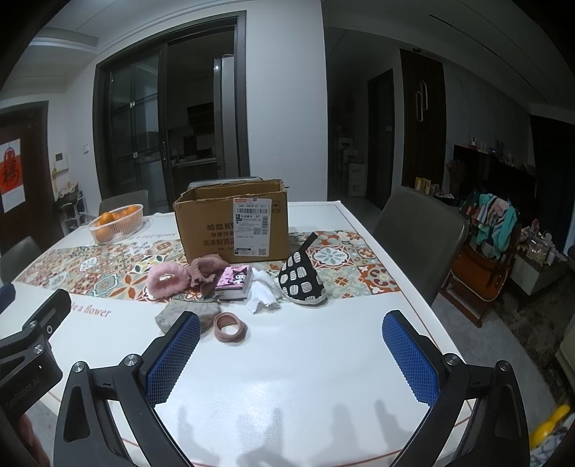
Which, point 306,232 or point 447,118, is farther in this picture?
point 447,118

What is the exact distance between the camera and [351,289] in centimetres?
38.7

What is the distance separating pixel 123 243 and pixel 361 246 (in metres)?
0.751

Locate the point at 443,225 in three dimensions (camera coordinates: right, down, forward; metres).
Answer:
(0.334, -0.048, 0.399)

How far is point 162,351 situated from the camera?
0.227ft

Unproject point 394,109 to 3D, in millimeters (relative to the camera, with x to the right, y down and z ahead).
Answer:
(1341, -1776, 2221)

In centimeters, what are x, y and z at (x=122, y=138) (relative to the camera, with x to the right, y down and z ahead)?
(-156.7, -102.2, 143.4)

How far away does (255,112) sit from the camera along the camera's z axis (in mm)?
1381

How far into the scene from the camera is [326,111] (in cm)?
139.2

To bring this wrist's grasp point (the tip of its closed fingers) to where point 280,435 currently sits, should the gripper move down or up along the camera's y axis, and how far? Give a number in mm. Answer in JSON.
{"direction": "down", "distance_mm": 159}

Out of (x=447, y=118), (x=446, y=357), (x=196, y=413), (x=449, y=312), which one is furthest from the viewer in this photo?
(x=447, y=118)

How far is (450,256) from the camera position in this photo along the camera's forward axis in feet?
1.172

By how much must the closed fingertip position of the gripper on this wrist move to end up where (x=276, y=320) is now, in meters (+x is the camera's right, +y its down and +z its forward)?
(-0.023, 0.075, 0.196)

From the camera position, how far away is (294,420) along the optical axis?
0.185 metres

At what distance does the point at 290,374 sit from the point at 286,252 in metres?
0.276

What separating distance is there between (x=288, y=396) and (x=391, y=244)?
0.497 m

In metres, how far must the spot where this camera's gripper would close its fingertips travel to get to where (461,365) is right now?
0.097

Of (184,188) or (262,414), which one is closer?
(262,414)

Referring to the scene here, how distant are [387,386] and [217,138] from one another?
77.68 inches

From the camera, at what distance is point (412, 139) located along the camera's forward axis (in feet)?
6.929

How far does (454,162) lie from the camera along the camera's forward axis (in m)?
2.011

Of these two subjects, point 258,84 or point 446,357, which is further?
point 258,84

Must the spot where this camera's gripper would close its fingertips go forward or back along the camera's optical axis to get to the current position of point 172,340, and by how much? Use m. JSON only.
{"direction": "back", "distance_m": 0.052}

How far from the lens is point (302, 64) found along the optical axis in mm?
1208

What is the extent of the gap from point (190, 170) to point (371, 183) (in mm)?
3044

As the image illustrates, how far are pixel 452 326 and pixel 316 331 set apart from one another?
1.353m

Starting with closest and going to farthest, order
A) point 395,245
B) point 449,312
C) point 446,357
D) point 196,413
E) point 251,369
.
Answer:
point 446,357 → point 196,413 → point 251,369 → point 395,245 → point 449,312
